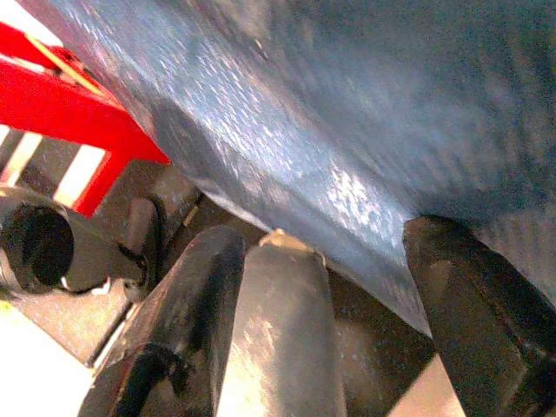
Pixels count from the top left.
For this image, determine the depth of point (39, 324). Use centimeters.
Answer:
69.4 centimeters.
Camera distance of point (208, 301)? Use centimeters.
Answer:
6.4 centimeters.
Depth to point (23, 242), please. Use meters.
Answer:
0.322 meters.
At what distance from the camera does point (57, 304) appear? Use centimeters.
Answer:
68.8 centimeters.
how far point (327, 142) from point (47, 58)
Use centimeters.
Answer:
73.8 centimeters.
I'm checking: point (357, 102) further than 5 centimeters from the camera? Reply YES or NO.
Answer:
YES.
